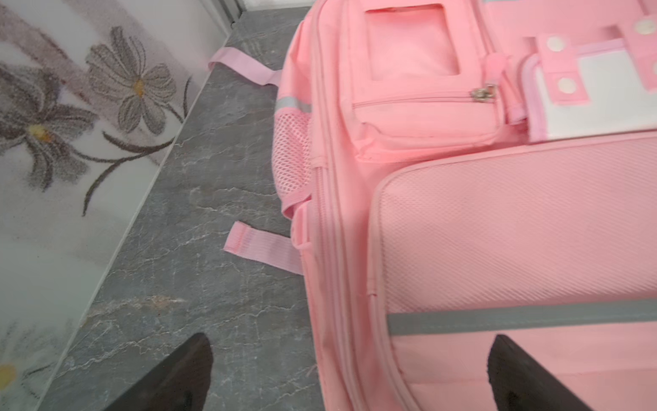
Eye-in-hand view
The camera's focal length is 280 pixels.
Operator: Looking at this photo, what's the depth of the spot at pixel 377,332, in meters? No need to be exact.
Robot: 0.16 m
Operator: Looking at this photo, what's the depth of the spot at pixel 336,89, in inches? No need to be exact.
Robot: 8 in
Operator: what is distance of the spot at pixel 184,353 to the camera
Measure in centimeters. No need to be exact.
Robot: 8 cm
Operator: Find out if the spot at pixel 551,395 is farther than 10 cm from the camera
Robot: no
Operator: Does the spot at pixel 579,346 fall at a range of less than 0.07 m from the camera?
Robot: no
